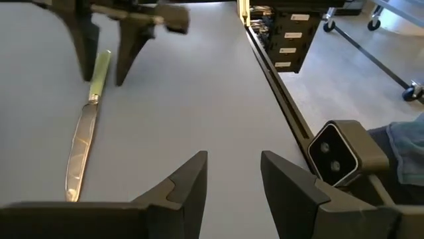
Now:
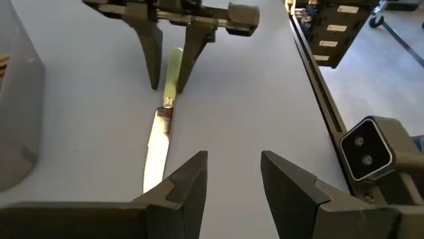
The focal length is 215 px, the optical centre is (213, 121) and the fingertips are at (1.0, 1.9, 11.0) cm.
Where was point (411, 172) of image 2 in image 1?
[377, 174]
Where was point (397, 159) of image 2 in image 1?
[363, 162]
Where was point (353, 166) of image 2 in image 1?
[323, 173]
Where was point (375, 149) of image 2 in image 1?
[341, 154]
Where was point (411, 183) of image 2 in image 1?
[380, 185]
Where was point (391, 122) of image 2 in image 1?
[351, 125]
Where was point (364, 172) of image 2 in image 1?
[335, 178]
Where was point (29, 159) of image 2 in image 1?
out of view
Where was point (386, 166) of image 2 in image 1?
[354, 171]
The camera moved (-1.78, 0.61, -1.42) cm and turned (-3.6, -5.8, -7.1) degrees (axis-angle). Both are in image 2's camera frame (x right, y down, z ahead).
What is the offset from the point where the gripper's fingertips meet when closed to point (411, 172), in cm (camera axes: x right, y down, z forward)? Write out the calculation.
Match in image 1: (377, 174)
Lens distortion: small, but the point shifts too little to triangulate reliably
Depth by eye ≈ 15.3 cm
Right of the camera = (x - centre x) × depth / focal length = (411 - 213) × 15.3 / 215 = 14.1 cm
Down from the camera = (y - centre y) × depth / focal length = (172 - 121) × 15.3 / 215 = 3.6 cm
From the fingertips = (right, down, depth) - fingertips = (14.1, 3.6, 15.3) - (1.0, 1.9, 11.0) = (13.1, 1.7, 4.3) cm
Between the fingers? no
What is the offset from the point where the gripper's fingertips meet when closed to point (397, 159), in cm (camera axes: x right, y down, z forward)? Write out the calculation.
Match in image 1: (363, 162)
Lens distortion: small
Without the rotation = (363, 162) rotated by (3.6, 5.8, 7.1) degrees = (390, 172)
Parallax in y = 172 - 159 = 13 px
Pixels from centre = 172 - 121 = 51 px
Depth = (focal length × move down - pixels from centre × move ahead) / parallax = (215 × 0.61 - 51 × (-1.42)) / 13 = (131.15 - (-72.42)) / 13 = 203.57 / 13 = 15.7 cm
Right of the camera ≈ 13.6 cm
Down from the camera ≈ 2.7 cm
From the fingertips = (right, down, depth) - fingertips = (13.6, 2.7, 15.7) - (1.0, 1.9, 11.0) = (12.6, 0.8, 4.7) cm
Between the fingers? no
